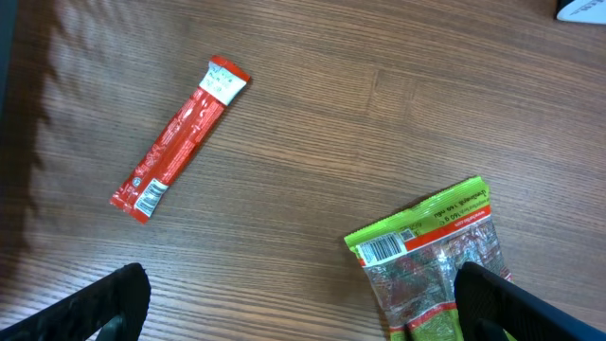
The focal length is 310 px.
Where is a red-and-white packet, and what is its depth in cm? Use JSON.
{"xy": [135, 198], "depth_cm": 25.3}
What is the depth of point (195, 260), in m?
0.27
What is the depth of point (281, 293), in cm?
28.3
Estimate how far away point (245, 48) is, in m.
0.26
